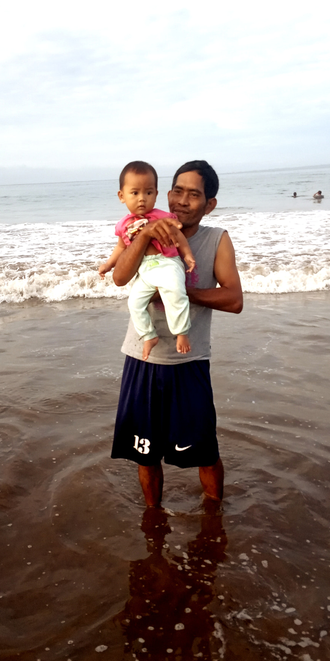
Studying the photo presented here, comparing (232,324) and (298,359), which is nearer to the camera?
(298,359)

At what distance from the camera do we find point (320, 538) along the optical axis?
9.18 ft

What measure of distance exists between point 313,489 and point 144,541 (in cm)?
121

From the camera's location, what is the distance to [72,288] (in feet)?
29.5

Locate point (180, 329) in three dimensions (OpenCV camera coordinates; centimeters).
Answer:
(8, -1, 249)

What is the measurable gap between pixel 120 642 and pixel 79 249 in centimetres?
1221

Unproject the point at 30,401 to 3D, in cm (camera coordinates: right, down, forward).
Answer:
(-128, 67, 460)

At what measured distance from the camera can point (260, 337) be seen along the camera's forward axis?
20.5 feet

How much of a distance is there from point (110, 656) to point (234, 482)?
154 cm

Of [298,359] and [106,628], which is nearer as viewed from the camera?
[106,628]

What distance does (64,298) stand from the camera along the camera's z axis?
8788mm

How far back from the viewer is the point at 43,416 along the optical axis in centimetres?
433

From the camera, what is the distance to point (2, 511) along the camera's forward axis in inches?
121

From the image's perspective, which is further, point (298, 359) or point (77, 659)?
point (298, 359)

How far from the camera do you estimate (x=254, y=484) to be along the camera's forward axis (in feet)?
11.0

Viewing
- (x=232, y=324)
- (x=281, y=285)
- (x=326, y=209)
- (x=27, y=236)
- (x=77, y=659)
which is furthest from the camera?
(x=326, y=209)

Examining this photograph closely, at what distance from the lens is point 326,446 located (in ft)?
12.3

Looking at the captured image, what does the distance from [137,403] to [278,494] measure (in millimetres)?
1211

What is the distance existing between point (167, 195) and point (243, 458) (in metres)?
2.07

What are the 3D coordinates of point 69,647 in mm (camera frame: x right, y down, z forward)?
(-423, 1409, 2117)

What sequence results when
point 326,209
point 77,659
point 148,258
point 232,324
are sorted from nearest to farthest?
point 77,659, point 148,258, point 232,324, point 326,209

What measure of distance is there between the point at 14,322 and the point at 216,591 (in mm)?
5647

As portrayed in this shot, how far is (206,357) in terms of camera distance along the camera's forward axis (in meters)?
2.80
